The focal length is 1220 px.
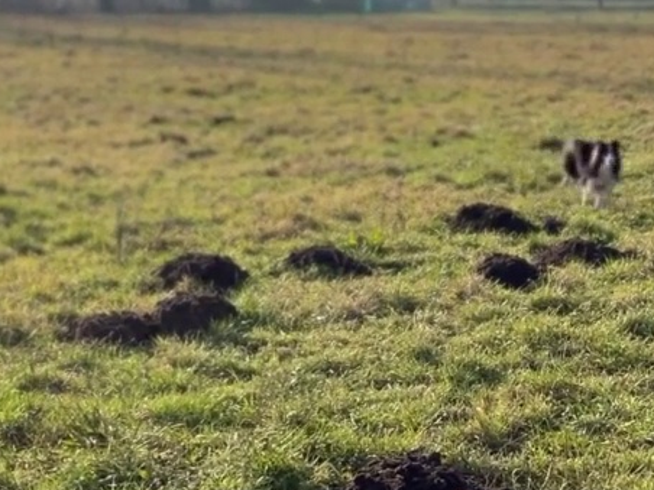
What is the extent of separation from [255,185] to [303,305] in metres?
5.46

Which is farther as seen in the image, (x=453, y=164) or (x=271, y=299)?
(x=453, y=164)

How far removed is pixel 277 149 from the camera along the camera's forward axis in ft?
53.4

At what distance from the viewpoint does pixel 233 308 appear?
314 inches

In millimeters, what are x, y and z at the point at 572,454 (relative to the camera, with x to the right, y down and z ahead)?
(1079, 926, 5254)

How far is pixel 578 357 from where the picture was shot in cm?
661

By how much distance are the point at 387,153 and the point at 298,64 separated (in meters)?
16.3

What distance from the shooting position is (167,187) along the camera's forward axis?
13.4 m

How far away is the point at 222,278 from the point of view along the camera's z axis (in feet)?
29.0

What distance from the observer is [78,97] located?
23.7 m

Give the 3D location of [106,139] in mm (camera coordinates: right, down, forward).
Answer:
(-3057, -1478, 17713)

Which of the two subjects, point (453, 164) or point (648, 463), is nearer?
point (648, 463)

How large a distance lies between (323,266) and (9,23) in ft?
151

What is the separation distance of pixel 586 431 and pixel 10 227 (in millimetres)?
7382

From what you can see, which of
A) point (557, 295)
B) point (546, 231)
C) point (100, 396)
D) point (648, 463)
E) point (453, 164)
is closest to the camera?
point (648, 463)

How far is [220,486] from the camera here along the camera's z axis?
518 centimetres

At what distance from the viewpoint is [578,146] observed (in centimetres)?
1158

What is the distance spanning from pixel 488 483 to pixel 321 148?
11.4 metres

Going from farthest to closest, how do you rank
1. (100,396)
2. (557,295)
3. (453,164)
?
1. (453,164)
2. (557,295)
3. (100,396)

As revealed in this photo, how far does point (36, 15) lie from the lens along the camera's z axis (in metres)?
62.1

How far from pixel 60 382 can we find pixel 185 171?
26.0 feet

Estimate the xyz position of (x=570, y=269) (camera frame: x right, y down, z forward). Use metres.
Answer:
(1.74, 0.18, 8.56)

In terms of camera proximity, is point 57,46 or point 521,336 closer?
point 521,336
